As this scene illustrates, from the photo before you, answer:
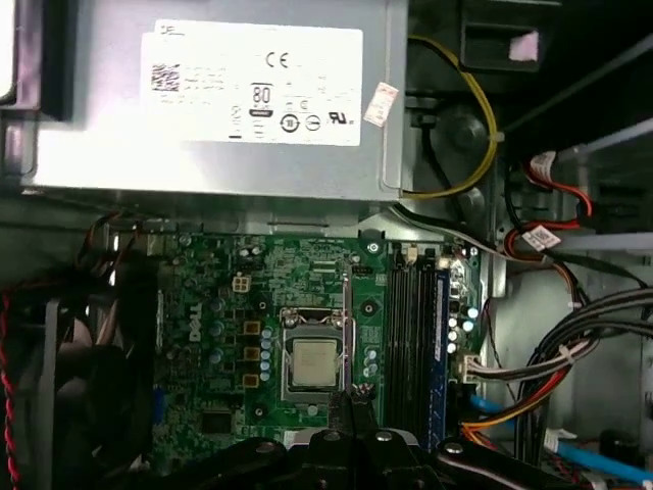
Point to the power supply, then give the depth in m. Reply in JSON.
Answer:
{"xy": [236, 92], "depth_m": 0.143}

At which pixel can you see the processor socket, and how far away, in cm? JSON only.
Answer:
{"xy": [313, 361], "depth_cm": 28.0}

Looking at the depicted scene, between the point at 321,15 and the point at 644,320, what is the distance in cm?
22.6

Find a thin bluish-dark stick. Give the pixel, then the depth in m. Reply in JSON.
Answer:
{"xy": [439, 331], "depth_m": 0.270}

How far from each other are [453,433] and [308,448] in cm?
20.2

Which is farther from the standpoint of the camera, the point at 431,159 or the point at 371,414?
the point at 431,159

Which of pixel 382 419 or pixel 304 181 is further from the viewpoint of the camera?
pixel 382 419

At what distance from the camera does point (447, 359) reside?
0.280 metres

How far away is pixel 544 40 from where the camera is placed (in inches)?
5.91

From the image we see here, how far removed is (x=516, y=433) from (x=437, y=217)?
150mm

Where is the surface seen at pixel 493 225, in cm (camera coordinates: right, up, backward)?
(12.5, 1.9, -29.8)

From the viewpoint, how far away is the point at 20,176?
13.8cm

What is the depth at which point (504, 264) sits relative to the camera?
298 millimetres

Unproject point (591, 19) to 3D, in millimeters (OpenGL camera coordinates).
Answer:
(120, 104, -181)

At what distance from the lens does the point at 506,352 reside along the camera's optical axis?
307 mm

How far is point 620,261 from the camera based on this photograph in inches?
10.26

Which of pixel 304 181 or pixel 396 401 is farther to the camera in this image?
pixel 396 401

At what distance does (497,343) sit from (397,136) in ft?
0.732

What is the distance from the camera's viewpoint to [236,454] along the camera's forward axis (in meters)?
0.100

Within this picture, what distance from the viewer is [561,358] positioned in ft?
0.776
